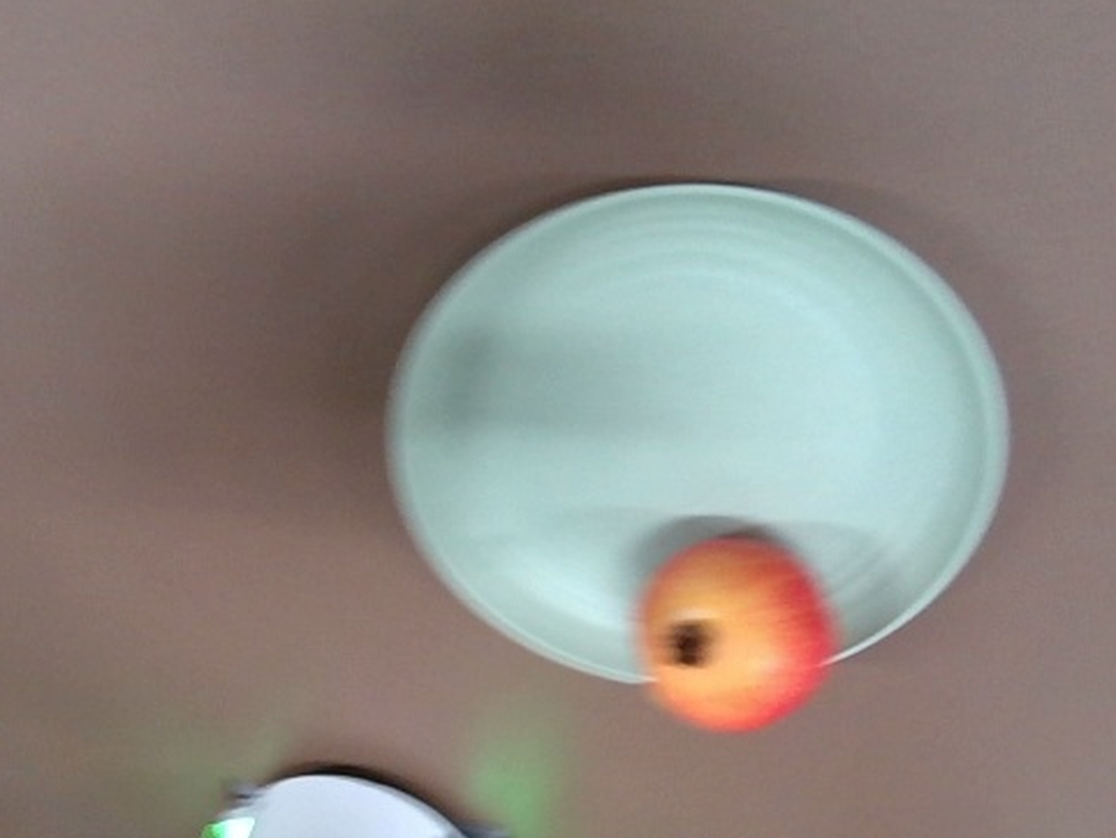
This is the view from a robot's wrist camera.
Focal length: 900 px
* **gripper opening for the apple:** 6.9 cm
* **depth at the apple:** 32.5 cm
